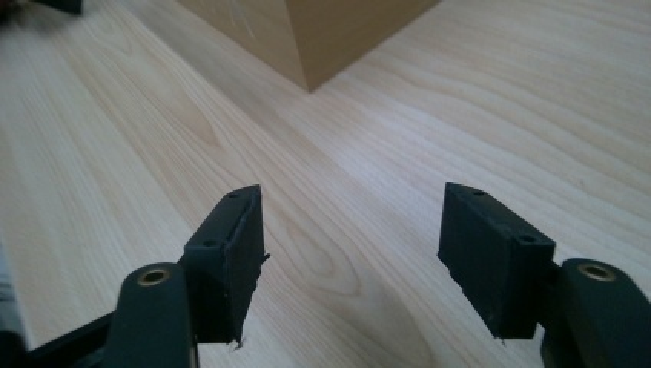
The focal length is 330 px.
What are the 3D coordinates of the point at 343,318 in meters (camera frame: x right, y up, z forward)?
(0.007, -0.054, 0.132)

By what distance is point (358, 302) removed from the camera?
0.135 m

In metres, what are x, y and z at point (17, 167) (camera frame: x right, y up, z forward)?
(-0.199, 0.010, 0.214)

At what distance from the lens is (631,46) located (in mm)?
184

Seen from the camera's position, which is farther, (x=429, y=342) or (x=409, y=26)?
(x=409, y=26)

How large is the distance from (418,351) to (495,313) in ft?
0.192

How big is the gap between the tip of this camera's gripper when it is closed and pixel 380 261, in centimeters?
4.3

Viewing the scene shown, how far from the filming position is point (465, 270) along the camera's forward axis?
0.085 metres

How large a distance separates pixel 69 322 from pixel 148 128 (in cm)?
11.8

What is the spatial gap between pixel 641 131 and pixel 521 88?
0.182 ft

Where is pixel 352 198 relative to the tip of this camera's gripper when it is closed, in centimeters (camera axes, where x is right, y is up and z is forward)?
(0.4, -0.1, 4.9)

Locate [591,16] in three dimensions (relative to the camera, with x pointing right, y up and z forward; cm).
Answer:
(16.4, 10.3, 20.3)

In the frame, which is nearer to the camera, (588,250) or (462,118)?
(588,250)

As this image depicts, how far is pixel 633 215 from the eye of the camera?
0.135m

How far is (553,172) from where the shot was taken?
0.151 meters

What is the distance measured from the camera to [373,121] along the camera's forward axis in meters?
0.185

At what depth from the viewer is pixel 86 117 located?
9.11 inches

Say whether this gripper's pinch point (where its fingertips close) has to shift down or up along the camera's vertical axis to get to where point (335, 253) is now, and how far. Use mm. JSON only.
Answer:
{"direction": "down", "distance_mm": 24}

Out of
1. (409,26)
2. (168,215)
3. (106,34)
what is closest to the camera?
(168,215)

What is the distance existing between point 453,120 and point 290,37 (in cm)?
9.7

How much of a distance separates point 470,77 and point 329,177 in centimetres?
10.3

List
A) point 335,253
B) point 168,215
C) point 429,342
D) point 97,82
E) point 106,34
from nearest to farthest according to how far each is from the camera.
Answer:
1. point 429,342
2. point 335,253
3. point 168,215
4. point 97,82
5. point 106,34

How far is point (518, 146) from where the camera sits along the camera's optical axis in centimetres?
16.2

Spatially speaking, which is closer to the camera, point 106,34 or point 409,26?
point 409,26

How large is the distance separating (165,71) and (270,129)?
0.113 metres

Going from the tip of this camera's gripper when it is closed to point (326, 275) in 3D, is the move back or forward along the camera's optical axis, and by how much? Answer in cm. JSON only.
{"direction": "forward", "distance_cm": 3.1}

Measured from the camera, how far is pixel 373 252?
145 mm
